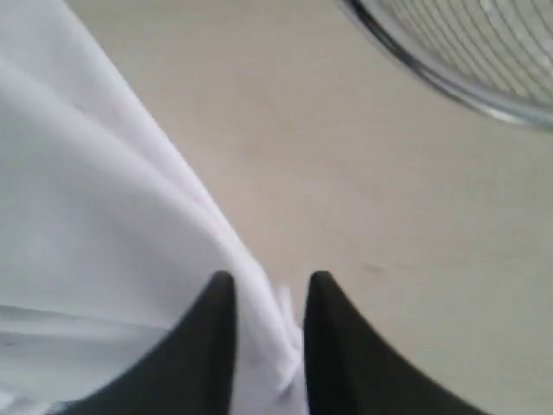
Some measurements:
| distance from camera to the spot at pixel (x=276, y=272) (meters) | 0.209 |
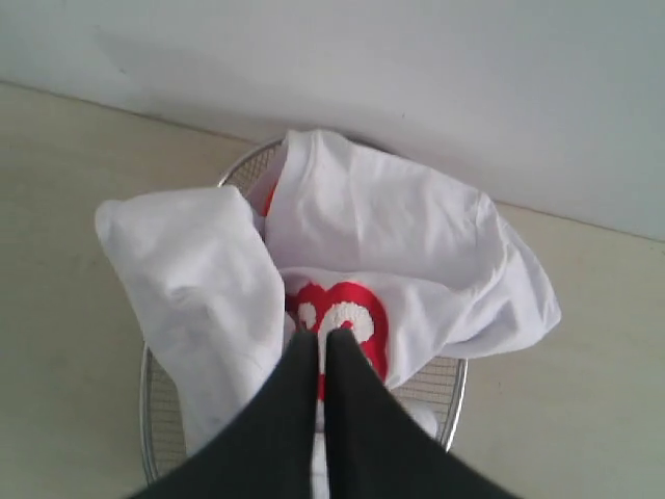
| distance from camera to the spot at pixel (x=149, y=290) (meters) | 0.280 |
